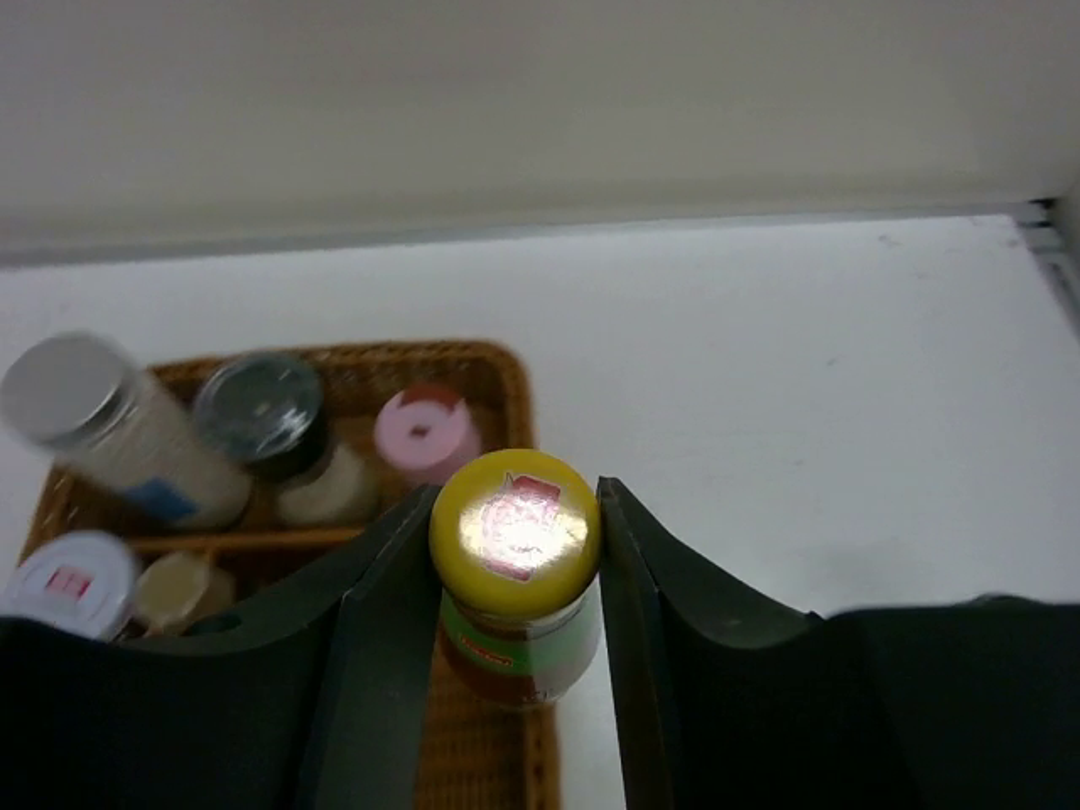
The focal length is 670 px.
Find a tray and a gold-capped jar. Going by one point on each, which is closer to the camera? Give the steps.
Tray: pixel (490, 758), depth ≈ 35.6 cm
Gold-capped jar: pixel (515, 518), depth ≈ 12.0 cm
Compare the depths: 12.0 < 35.6
Answer: gold-capped jar
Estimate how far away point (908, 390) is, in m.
0.47
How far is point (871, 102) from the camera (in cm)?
49.3
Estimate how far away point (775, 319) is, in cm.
50.8
